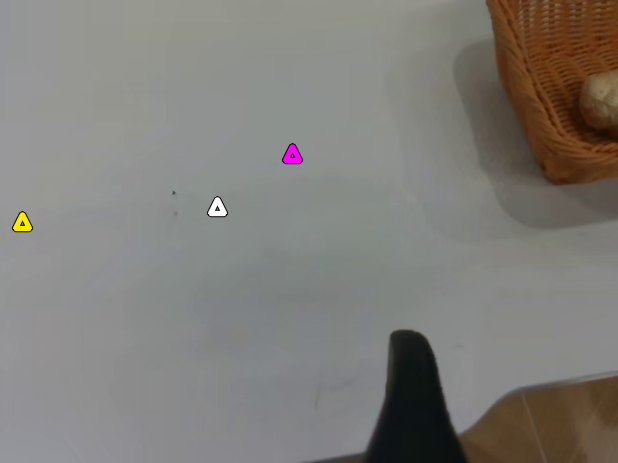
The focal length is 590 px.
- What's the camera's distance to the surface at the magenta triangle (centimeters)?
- 51.3cm, roughly.
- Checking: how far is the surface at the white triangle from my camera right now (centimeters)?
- Looks like 49.2cm.
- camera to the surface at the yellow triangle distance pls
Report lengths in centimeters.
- Depth: 49.3cm.
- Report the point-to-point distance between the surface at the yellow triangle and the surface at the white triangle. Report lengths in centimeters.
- roughly 16.1cm
